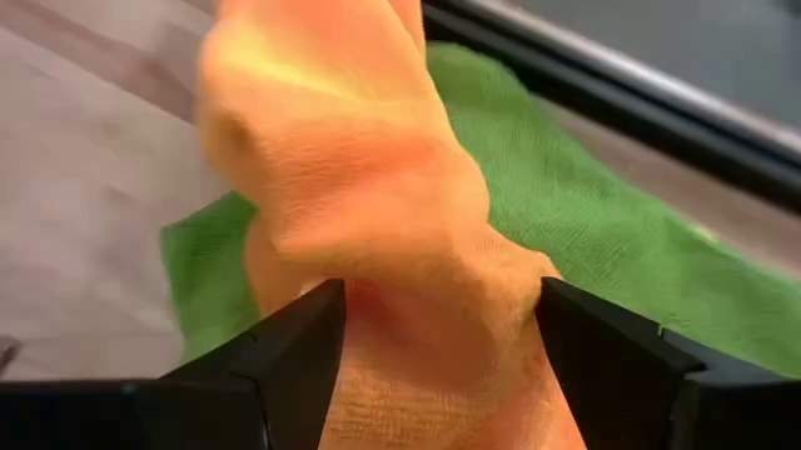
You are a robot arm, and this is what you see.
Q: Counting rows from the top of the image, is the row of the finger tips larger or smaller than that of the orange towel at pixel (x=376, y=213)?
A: Larger.
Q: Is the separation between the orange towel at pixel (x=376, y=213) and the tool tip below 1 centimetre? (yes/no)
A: No.
